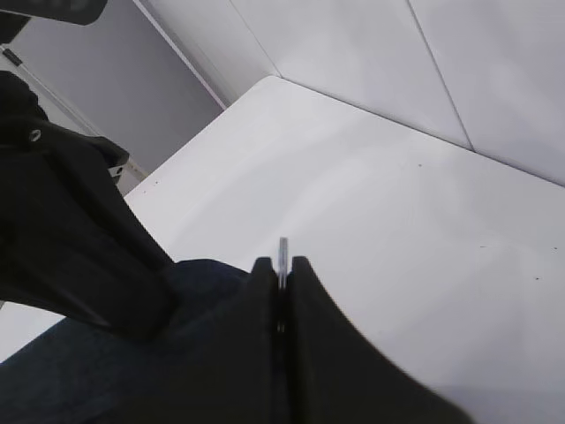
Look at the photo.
Of the spot at pixel (421,262) and the spot at pixel (477,34), the one nearer the lens is the spot at pixel (477,34).
The depth of the spot at pixel (429,109) is fifteen inches.
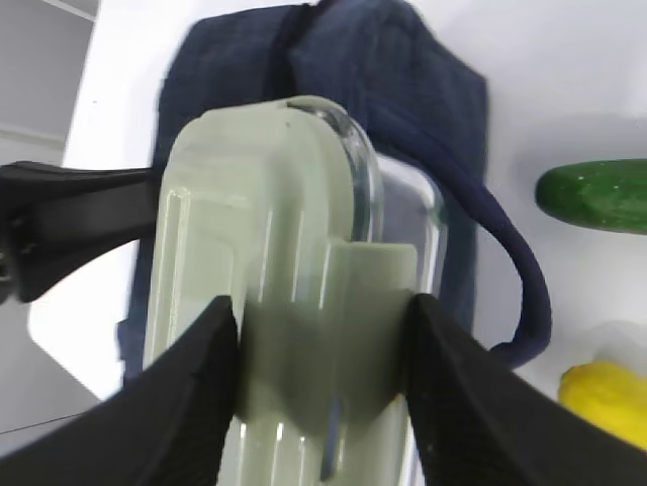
Of the cucumber at (596,197) and the spot at pixel (259,301), the one nearer the lens is the spot at pixel (259,301).
The depth of the lid at (294,233) is four inches.
